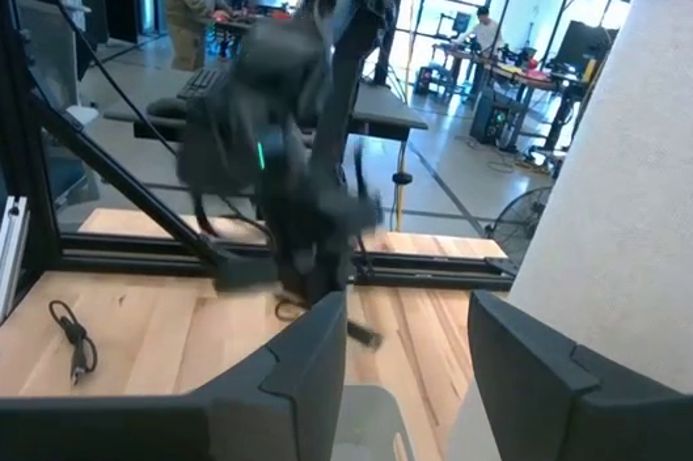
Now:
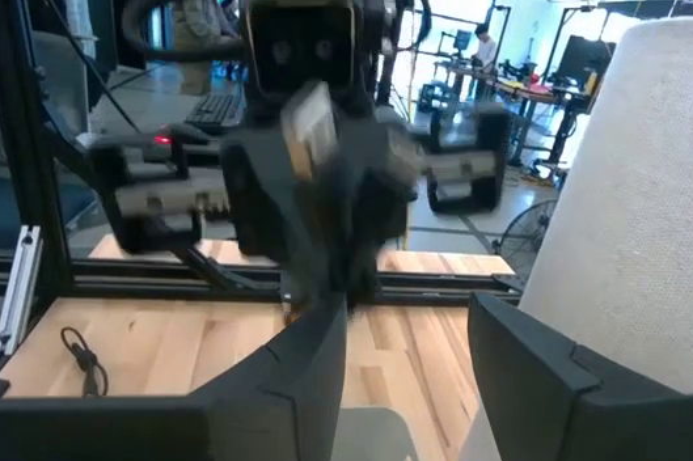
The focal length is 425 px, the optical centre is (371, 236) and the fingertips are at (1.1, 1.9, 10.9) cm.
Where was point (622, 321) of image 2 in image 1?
[620, 296]
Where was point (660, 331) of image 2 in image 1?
[658, 306]
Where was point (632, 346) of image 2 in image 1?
[629, 323]
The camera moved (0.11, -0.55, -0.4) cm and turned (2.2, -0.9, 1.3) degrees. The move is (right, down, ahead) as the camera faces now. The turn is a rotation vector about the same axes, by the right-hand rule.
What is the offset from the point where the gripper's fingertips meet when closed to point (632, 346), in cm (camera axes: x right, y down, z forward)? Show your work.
Match in image 1: (629, 323)
Lens distortion: small
With the camera's turn undone = (629, 323) rotated by (-2.2, 0.9, -1.3) degrees = (643, 335)
Shift in x = 643 − 632 = 11 px
Pixels from centre = 643 − 371 = 272 px
Depth = (focal length × move right − pixels from centre × move ahead) / shift = (425 × 0.11 − 272 × (-0.4)) / 11 = (46.75 − (-108.8)) / 11 = 155.55 / 11 = 14.1 cm
Right of the camera = (x − centre x) × depth / focal length = (632 − 371) × 14.1 / 425 = 8.7 cm
Down from the camera = (y − centre y) × depth / focal length = (346 − 236) × 14.1 / 425 = 3.6 cm
From the fingertips = (right, down, depth) − fingertips = (8.7, 3.6, 14.1) − (1.1, 1.9, 10.9) = (7.6, 1.7, 3.2) cm
Between the fingers? no
